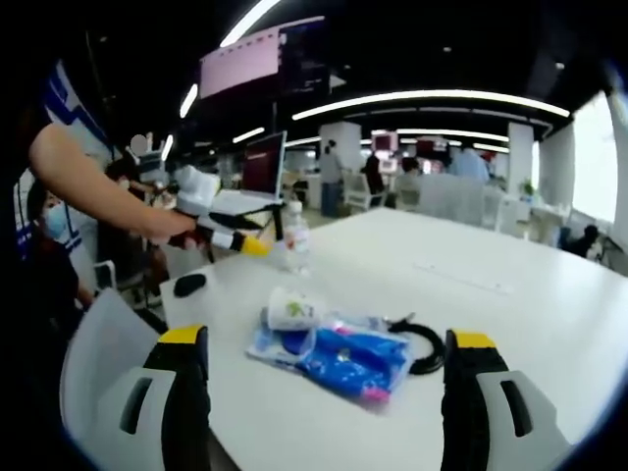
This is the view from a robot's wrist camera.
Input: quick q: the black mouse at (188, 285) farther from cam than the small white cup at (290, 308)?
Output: yes
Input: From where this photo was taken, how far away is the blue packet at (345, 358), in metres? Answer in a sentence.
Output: The range from the camera to the blue packet at (345, 358) is 0.244 metres.
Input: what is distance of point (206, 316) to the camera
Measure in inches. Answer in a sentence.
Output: Point (206, 316) appears at a camera distance of 14.0 inches.
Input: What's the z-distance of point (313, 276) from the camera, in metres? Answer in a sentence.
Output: Seen from the camera, point (313, 276) lies at a depth of 0.513 metres.
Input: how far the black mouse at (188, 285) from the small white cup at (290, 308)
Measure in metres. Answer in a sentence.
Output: The distance of the black mouse at (188, 285) from the small white cup at (290, 308) is about 0.316 metres.
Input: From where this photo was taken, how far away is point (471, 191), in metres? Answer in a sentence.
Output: The range from the camera to point (471, 191) is 1.018 metres.
